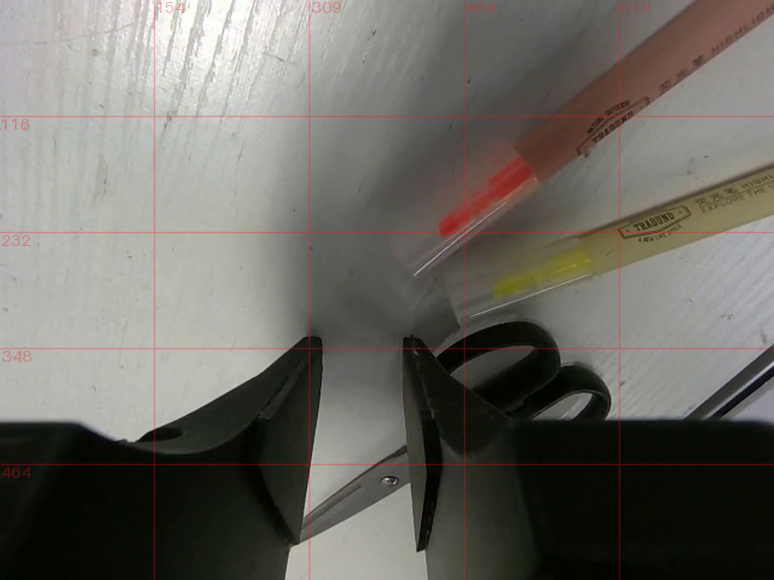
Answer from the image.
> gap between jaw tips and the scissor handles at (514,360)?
About 5.1 cm
